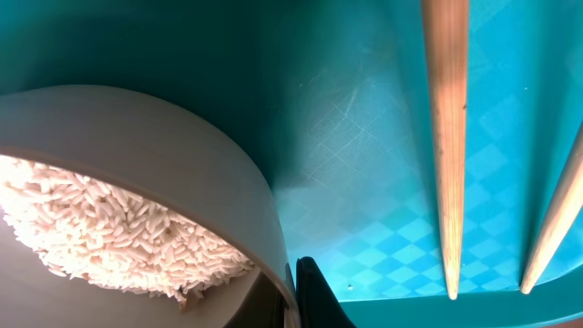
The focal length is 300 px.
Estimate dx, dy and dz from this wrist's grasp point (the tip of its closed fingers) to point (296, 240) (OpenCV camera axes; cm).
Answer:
(0.3, -0.1, 3.3)

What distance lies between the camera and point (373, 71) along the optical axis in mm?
82

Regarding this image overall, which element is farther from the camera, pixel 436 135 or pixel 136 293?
pixel 136 293

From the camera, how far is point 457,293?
0.523 feet

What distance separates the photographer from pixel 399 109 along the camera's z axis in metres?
0.089

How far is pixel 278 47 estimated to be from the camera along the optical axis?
0.078 metres

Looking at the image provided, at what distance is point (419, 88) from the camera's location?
0.279ft

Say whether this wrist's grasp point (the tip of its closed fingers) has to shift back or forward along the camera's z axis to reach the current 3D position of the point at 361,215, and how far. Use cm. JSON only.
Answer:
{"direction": "forward", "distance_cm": 2.4}

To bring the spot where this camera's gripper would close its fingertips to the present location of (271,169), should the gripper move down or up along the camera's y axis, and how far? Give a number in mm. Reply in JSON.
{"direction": "up", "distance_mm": 32}

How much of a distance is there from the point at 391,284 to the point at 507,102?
104 mm

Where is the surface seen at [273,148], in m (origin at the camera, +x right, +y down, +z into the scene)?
(-0.006, -0.006, 0.098)

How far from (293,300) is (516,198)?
0.325 ft

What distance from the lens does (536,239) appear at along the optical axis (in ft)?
0.411

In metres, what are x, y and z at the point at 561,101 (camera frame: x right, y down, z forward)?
(0.081, -0.019, 0.088)

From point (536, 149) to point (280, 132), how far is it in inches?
3.44

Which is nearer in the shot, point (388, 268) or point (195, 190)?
point (195, 190)

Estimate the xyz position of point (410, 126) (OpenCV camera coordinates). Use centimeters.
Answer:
(3.7, -1.2, 9.3)

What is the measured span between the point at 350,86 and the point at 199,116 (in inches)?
1.80

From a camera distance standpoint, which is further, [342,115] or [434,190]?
[434,190]

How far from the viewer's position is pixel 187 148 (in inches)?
2.79

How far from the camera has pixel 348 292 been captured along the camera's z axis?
157mm

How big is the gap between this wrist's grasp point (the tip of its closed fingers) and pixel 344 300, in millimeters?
83

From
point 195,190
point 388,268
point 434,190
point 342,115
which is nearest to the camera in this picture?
point 195,190

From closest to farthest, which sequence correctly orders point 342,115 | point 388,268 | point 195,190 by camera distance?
1. point 195,190
2. point 342,115
3. point 388,268

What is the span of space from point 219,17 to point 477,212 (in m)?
0.118

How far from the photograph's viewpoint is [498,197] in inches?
4.47
